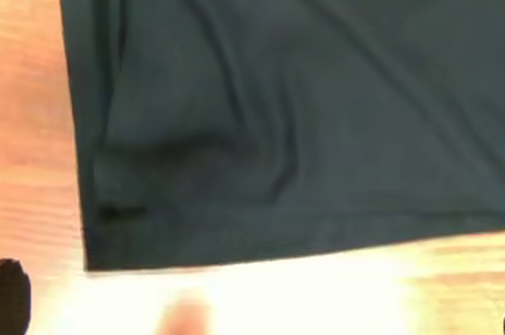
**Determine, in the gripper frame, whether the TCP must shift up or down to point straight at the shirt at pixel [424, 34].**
Move the gripper down.

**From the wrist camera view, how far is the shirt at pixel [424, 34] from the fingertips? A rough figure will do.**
29 centimetres away.

